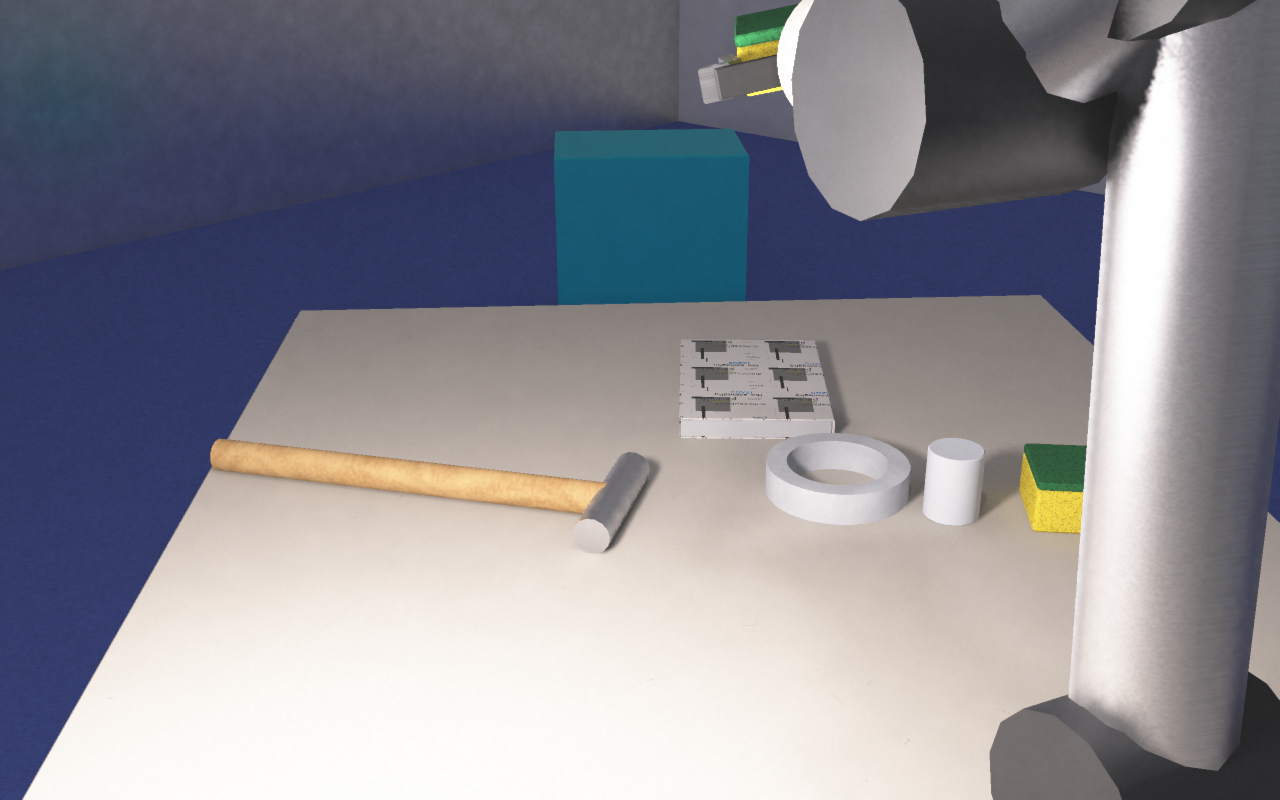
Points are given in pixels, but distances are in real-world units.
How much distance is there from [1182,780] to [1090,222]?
12.094ft

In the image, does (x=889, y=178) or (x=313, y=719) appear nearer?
(x=889, y=178)

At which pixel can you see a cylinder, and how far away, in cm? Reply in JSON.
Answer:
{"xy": [953, 481], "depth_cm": 92.3}

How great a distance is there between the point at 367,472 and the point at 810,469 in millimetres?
337

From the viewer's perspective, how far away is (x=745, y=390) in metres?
1.124

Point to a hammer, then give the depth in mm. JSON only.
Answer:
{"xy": [453, 482], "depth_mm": 963}

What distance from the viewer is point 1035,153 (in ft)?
1.479

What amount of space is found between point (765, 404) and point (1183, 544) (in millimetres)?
635

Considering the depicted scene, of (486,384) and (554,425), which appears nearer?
(554,425)

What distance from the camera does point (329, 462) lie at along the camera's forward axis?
98.8 centimetres

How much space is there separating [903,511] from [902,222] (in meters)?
3.105

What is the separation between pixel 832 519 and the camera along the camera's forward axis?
939 mm

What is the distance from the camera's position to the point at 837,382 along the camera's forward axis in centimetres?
118.8

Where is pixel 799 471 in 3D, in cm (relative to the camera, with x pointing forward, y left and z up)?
(101.4, -12.3, -5.5)

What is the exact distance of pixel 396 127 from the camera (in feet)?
14.346

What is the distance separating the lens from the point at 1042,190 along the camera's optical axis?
1.561 ft

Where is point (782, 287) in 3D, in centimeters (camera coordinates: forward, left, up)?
(337.3, -36.5, 28.8)

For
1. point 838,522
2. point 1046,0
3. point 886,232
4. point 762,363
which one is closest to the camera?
point 1046,0

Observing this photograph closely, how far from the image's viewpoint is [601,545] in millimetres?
899
